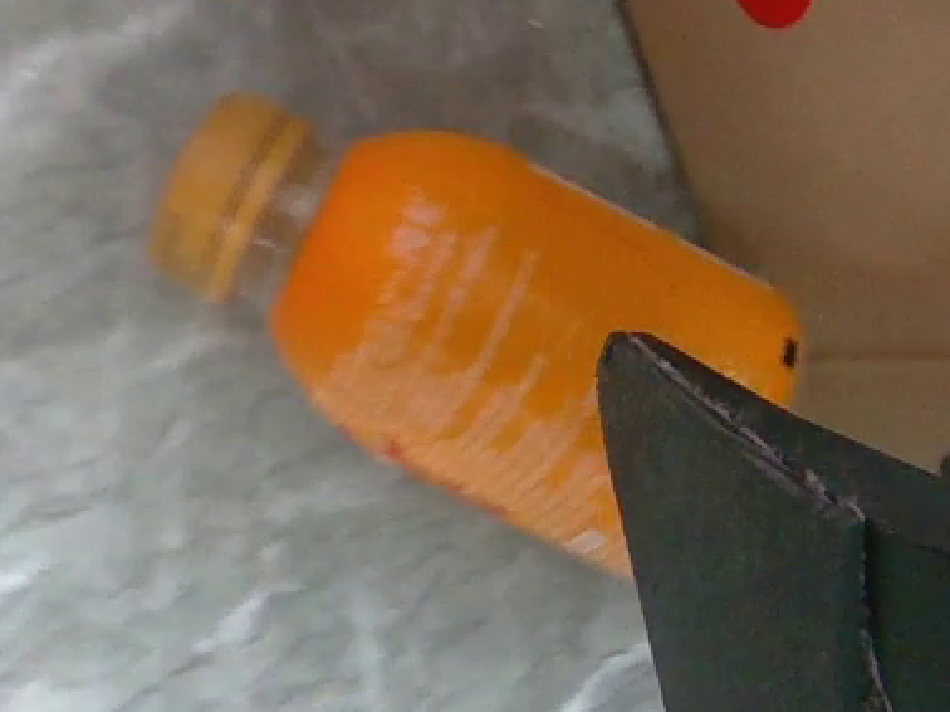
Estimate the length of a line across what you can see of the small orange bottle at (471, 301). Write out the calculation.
True span ~ 6.1 cm
Edge pixels: (391, 458), (540, 170)
Span in pixels = sqrt((540 - 391)**2 + (458 - 170)**2) = 324 px
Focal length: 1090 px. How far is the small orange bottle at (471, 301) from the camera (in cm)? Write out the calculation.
Distance from the camera = focal length * true span / span in pixels = 1090 * 6.1 / 324 = 20.5 cm
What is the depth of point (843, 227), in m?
0.197
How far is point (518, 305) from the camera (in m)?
0.185
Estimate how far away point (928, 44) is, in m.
0.161
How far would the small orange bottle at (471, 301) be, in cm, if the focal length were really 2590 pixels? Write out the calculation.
Distance from the camera = focal length * true span / span in pixels = 2590 * 6.1 / 324 = 48.8 cm
